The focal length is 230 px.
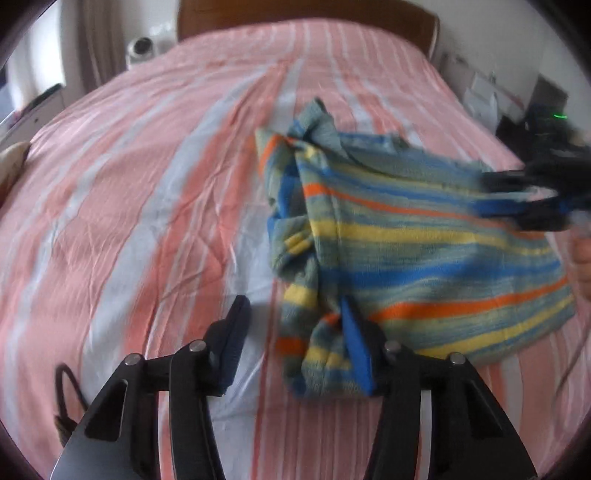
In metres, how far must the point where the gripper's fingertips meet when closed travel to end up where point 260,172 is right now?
0.098

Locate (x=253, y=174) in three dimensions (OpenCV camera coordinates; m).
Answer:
(-0.030, -0.053, 0.164)

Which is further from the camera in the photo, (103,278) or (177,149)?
(177,149)

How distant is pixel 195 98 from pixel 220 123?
0.381 feet

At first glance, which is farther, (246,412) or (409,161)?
(409,161)

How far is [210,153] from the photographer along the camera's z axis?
0.576ft

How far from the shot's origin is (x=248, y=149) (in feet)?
0.601

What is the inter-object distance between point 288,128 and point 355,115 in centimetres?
11.8

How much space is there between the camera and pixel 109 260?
0.359 feet

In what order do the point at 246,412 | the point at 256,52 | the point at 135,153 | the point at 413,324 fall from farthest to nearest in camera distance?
the point at 256,52, the point at 135,153, the point at 413,324, the point at 246,412

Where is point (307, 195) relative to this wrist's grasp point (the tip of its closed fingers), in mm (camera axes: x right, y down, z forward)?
(9, -64, 2)

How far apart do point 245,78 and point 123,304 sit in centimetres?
42.2

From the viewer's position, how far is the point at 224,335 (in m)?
0.080

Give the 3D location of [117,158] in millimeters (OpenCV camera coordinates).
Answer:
(-178, -87, 168)

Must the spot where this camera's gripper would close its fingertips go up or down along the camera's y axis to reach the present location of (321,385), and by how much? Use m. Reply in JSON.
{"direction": "down", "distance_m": 0.026}

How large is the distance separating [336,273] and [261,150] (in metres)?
0.110

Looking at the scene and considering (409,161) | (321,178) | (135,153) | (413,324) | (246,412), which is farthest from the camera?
(409,161)

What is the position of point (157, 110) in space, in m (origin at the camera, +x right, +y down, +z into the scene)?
(-0.191, -0.188, 0.236)

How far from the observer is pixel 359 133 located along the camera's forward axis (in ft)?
0.771

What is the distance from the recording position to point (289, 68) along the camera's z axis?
43.0 centimetres

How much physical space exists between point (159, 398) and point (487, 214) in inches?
11.90

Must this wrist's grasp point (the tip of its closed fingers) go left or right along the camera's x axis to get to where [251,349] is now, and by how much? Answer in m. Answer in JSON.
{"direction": "left", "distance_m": 0.019}

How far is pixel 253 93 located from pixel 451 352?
0.363m

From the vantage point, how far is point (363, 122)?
25.7 cm

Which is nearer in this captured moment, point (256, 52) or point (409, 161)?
point (409, 161)

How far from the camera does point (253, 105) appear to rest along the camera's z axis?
246mm

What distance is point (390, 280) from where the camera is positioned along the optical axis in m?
0.116
